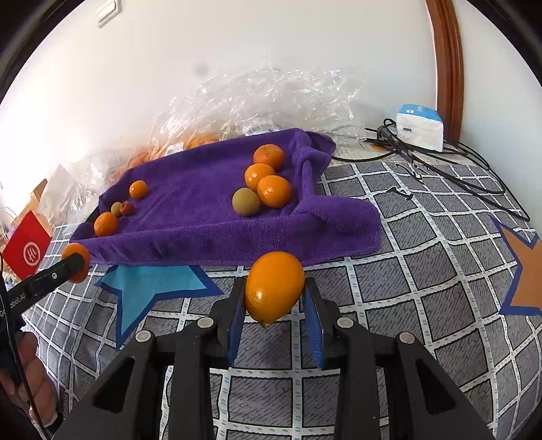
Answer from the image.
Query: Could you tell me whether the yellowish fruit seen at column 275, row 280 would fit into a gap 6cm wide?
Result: yes
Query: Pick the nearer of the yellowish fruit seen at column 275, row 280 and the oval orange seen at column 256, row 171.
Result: yellowish fruit
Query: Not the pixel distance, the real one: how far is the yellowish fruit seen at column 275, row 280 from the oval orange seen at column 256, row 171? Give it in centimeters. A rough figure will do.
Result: 15
